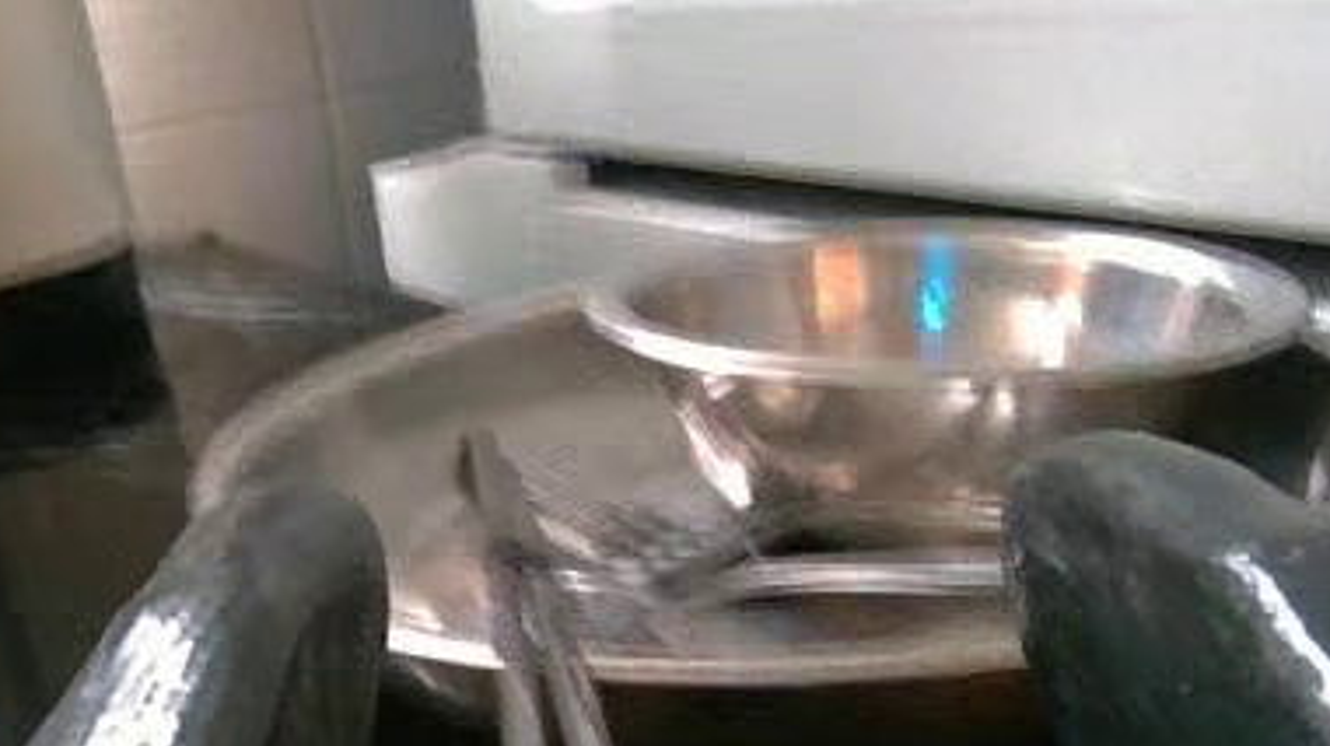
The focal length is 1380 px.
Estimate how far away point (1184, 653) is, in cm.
7.3
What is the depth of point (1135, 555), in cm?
7.9
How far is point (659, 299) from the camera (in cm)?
27.8
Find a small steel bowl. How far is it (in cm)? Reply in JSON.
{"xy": [866, 373], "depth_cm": 21.5}
